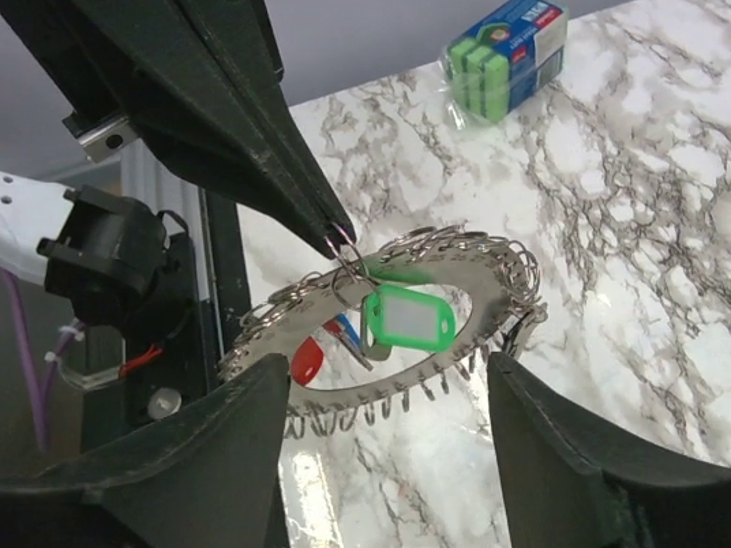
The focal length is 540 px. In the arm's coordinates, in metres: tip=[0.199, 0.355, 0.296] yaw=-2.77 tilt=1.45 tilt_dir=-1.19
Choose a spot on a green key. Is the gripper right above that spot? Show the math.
Green key: pixel (405, 318)
Spot straight below the gripper: (443, 534)
Error right in the picture ≈ 0.002 m
Error up in the picture ≈ 0.033 m
Picture right, in the arm's axes = (cos(yaw), sin(yaw)) = (cos(-2.77), sin(-2.77)) = (-0.932, -0.363)
Picture up, in the arm's axes = (-sin(yaw), cos(yaw)) = (0.363, -0.932)
Move = error right × picture right + error up × picture up = 0.002 × (-0.932, -0.363) + 0.033 × (0.363, -0.932) = (0.010, -0.031) m
Goal = tip + move = (0.199, 0.355) + (0.010, -0.031) = (0.209, 0.324) m
Distance to move = √(0.010² + (-0.031)²) = 0.033 m
Lined up (within 0.02 m)? 0.033 ≥ 0.02, so no
